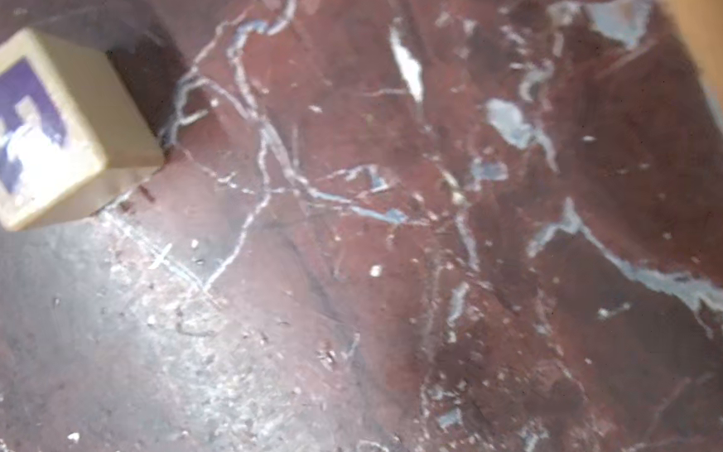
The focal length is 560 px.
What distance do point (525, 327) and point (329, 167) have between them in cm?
6.5

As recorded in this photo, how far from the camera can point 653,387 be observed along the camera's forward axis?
14.4 cm

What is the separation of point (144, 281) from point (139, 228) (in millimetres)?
14

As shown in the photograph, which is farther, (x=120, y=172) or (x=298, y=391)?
(x=298, y=391)

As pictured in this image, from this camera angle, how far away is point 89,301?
15.8cm

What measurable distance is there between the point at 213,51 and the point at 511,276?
0.092 meters

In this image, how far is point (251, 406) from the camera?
0.157 meters

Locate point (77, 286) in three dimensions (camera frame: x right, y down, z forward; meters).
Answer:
(-0.079, 0.017, 0.158)

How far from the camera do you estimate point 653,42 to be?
0.448 ft

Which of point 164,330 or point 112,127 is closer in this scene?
point 112,127

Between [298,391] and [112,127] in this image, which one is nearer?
[112,127]

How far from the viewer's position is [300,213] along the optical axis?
0.149m

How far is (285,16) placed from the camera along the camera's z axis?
5.69 inches

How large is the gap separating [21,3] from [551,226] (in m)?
0.142

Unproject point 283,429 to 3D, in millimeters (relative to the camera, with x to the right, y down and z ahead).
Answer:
(-23, 55, 156)

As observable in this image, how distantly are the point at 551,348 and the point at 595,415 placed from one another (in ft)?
0.074

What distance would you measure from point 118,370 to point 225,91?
0.261 feet

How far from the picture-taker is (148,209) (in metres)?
0.153

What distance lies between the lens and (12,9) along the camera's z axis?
15.1 centimetres

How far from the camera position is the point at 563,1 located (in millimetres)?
138

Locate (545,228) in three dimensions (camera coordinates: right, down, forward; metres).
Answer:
(0.047, 0.002, 0.143)
